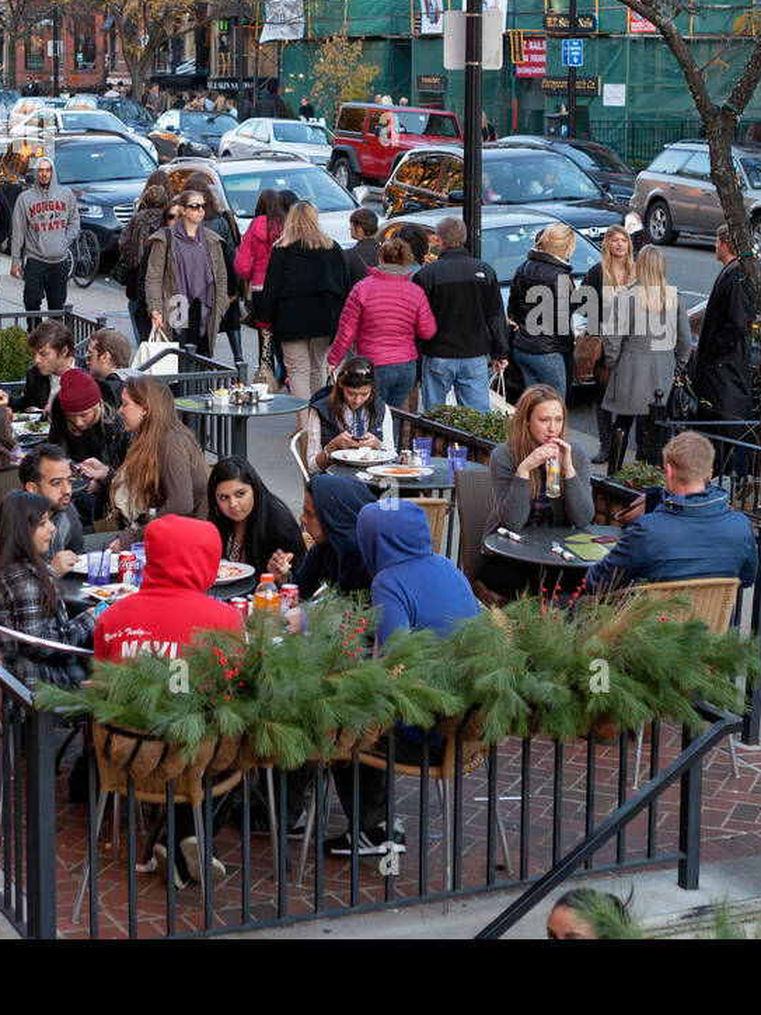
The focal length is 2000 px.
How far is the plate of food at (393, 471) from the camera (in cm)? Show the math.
Endpoints: (367, 468), (433, 473)
True span ≈ 32.1 cm
Span in pixels = √((433 - 367)² + (473 - 468)²) = 66 px
Depth = focal length · true span / span in pixels = 2000 · 32.1 / 66 = 972.7 cm
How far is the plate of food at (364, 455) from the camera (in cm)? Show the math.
Endpoints: (330, 454), (398, 457)
True span ≈ 34.1 cm
Span in pixels = √((398 - 330)² + (457 - 454)²) = 68 px
Depth = focal length · true span / span in pixels = 2000 · 34.1 / 68 = 1002.9 cm
